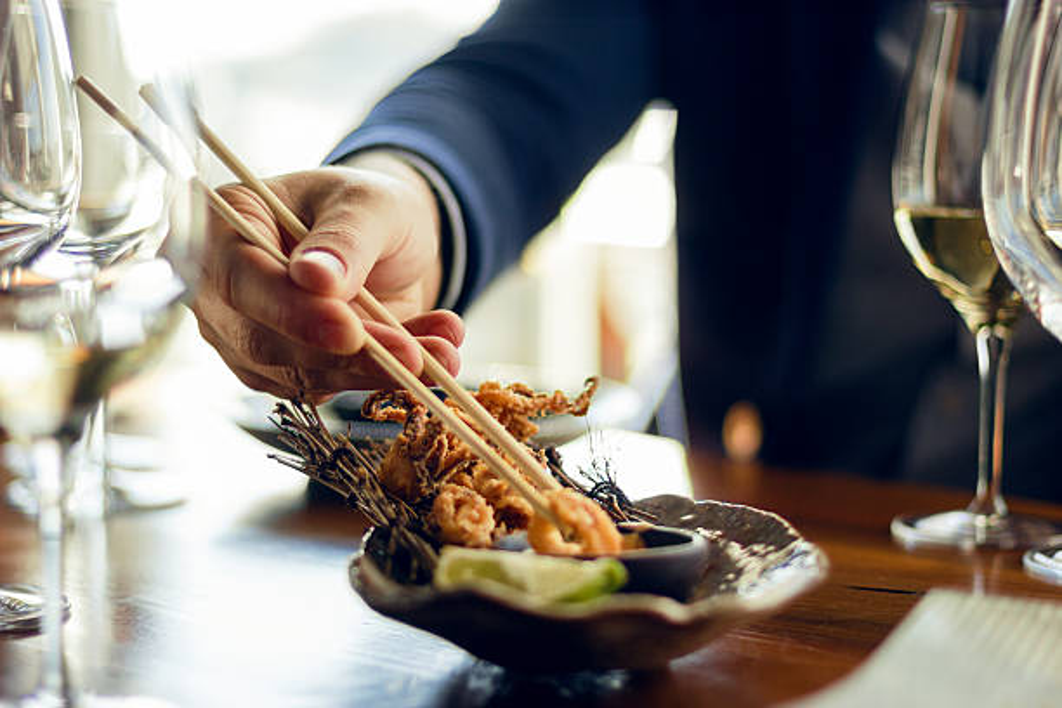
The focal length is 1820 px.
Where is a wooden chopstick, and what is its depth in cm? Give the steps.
Location: (370, 340)
Edge pixels: (78, 77), (561, 528)
Apparent span = √((561 - 78)² + (528 - 77)²) = 661 px
True span ≈ 23.6 cm
Depth = focal length · true span / apparent span = 1820 · 23.6 / 661 = 65.0 cm
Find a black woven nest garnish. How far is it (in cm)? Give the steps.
Location: (391, 507)
Edge pixels: (269, 455), (655, 517)
Apparent span = √((655 - 269)² + (517 - 455)²) = 391 px
True span ≈ 14.3 cm
Depth = focal length · true span / apparent span = 1820 · 14.3 / 391 = 66.6 cm
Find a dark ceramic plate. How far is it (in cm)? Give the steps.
Location: (618, 620)
Edge pixels: (375, 609), (826, 568)
Apparent span = √((826 - 375)² + (609 - 568)²) = 453 px
True span ≈ 14.0 cm
Depth = focal length · true span / apparent span = 1820 · 14.0 / 453 = 56.2 cm
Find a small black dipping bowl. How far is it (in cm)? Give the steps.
Location: (653, 561)
Edge pixels: (498, 542), (707, 566)
Apparent span = √((707 - 498)² + (566 - 542)²) = 210 px
True span ≈ 6.9 cm
Depth = focal length · true span / apparent span = 1820 · 6.9 / 210 = 59.8 cm
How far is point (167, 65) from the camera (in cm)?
57.1
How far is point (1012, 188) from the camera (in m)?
0.694
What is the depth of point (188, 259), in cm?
55.4
